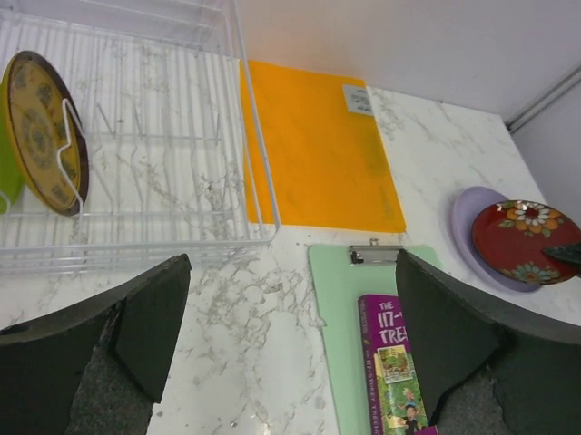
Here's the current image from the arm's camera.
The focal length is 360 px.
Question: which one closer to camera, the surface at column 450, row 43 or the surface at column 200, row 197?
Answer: The surface at column 200, row 197.

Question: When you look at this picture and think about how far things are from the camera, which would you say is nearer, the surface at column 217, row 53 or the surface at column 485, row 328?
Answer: The surface at column 485, row 328.

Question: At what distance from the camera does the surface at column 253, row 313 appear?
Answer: 40.3 centimetres.

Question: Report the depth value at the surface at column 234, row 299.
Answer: 40.3 centimetres.

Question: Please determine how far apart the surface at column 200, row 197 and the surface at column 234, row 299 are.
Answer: 13.8 centimetres.

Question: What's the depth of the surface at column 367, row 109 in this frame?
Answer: 63.0 centimetres.

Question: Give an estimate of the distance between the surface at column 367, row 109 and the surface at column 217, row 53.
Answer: 27.3 centimetres.

